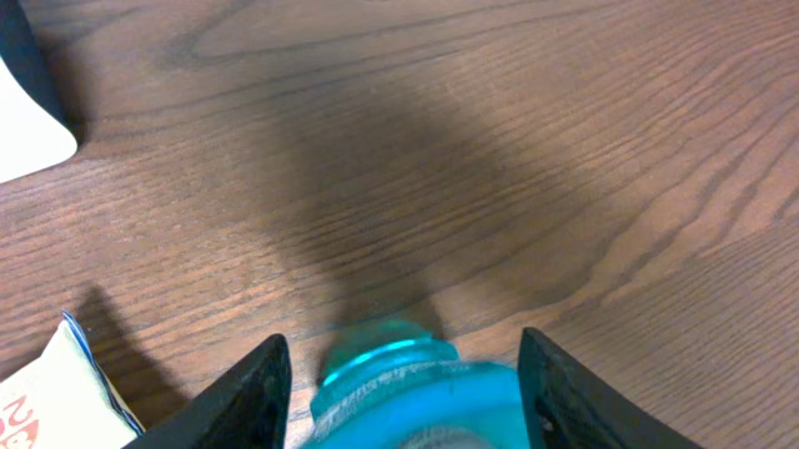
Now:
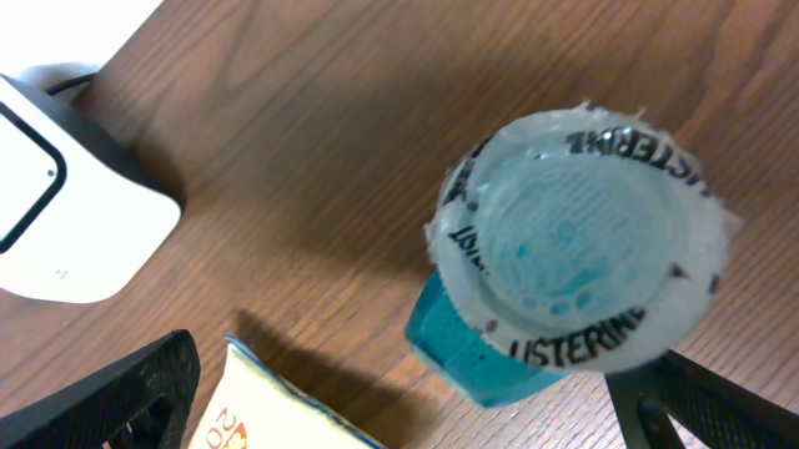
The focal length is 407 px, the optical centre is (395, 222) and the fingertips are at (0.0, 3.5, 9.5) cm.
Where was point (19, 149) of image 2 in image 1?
out of view
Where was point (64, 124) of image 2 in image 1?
out of view
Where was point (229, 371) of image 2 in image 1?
[48, 350]
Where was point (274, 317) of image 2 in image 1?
[129, 309]
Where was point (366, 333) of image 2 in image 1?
[221, 365]
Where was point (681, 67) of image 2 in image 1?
[579, 254]
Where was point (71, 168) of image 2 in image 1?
out of view
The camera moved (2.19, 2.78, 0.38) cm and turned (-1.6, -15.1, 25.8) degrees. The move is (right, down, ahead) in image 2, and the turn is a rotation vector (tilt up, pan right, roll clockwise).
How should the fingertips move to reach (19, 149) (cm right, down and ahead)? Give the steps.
Match in image 1: out of view, so can't triangulate
Depth by eye ≈ 21.1 cm
Right of the camera ≈ -19.8 cm
Down from the camera ≈ -3.9 cm
Offset = (right, down, depth) - fingertips = (-19.8, -3.9, 21.1) - (0.0, 3.5, 9.5) = (-19.8, -7.4, 11.6) cm
Between the fingers? no
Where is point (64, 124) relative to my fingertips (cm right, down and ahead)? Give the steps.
Match in image 1: out of view, so can't triangulate
Depth by eye ≈ 22.3 cm
Right of the camera ≈ -18.4 cm
Down from the camera ≈ -5.5 cm
Offset = (right, down, depth) - fingertips = (-18.4, -5.5, 22.3) - (0.0, 3.5, 9.5) = (-18.4, -9.0, 12.8) cm
Between the fingers? no
